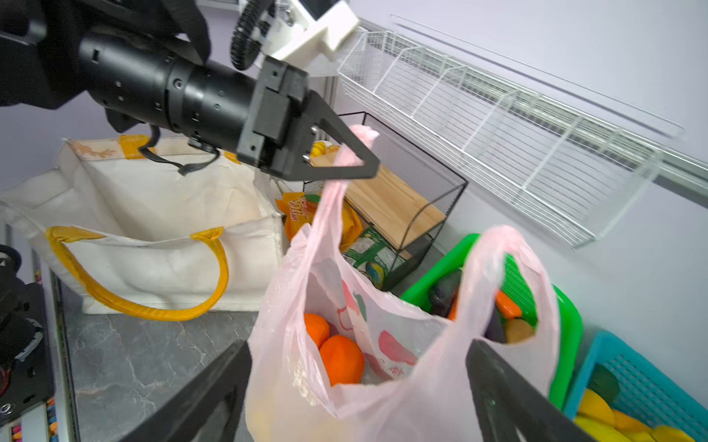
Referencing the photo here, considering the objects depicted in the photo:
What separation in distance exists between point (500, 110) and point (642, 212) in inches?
11.00

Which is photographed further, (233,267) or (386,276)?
(386,276)

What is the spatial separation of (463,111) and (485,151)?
0.10 metres

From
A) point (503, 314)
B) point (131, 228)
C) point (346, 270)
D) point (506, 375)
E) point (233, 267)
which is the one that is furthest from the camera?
point (503, 314)

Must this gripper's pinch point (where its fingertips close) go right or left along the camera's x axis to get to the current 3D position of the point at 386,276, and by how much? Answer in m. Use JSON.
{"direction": "right", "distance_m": 0.061}

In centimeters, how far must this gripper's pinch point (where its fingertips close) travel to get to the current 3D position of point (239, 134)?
15.8

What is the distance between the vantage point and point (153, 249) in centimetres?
32.6

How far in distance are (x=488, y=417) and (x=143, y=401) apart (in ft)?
1.57

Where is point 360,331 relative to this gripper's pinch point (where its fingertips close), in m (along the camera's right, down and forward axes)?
(0.004, 0.108, 0.257)

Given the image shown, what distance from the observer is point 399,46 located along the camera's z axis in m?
0.60

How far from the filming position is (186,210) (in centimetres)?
47.1

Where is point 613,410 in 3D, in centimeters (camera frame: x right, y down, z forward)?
(45.0, 32.9, 43.7)

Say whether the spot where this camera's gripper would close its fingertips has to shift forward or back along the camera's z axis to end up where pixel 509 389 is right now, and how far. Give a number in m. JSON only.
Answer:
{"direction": "back", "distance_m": 0.025}

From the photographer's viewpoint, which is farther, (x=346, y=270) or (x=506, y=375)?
(x=346, y=270)

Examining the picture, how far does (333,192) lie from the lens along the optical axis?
0.717ft

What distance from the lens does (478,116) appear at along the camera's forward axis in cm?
53.0

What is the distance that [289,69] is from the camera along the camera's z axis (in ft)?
0.54

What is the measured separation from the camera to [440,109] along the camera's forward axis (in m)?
0.58

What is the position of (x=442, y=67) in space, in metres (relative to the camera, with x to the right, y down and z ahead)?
(0.183, -0.293, 0.537)

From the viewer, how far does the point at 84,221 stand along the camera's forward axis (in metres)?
0.35

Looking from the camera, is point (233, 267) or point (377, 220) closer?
point (233, 267)

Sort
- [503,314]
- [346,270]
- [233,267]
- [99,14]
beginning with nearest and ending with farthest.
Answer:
[99,14]
[346,270]
[233,267]
[503,314]

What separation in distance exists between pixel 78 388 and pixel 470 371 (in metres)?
0.53

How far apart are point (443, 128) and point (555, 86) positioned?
0.22 m

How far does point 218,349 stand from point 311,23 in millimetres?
461

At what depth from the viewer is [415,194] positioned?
55.0cm

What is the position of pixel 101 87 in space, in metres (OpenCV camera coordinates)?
(-0.167, -0.076, 0.161)
